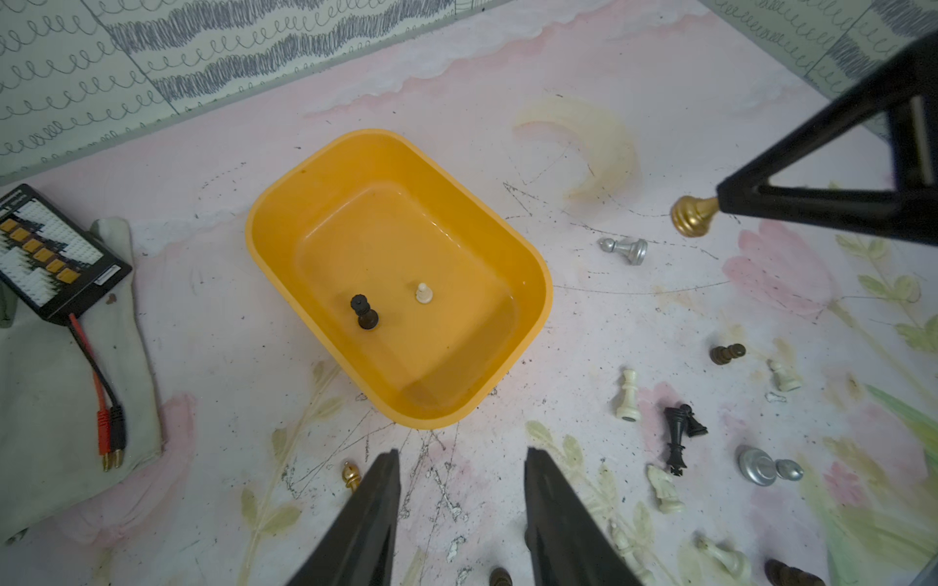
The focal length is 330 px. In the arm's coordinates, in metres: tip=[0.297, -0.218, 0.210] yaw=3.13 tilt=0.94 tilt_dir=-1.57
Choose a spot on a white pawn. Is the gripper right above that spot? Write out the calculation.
White pawn: pixel (627, 411)
Where the gripper would land: (466, 466)
Error right in the image: about 0.132 m
Error up in the image: about 0.037 m
Image right, in the arm's axes = (cos(yaw), sin(yaw)) = (cos(3.13), sin(3.13)) = (-1.000, 0.012)
Image up, in the arm's axes = (-sin(yaw), cos(yaw)) = (-0.012, -1.000)
Move = error right * image right + error up * image up = 0.132 * (-1.000, 0.012) + 0.037 * (-0.012, -1.000) = (-0.132, -0.035) m
Goal = tip + move = (0.297, -0.218) + (-0.132, -0.035) = (0.165, -0.253) m
Length of the move = sqrt((-0.132)^2 + (-0.035)^2) = 0.137 m
Lined up (within 0.02 m)? 0.137 >= 0.02, so no
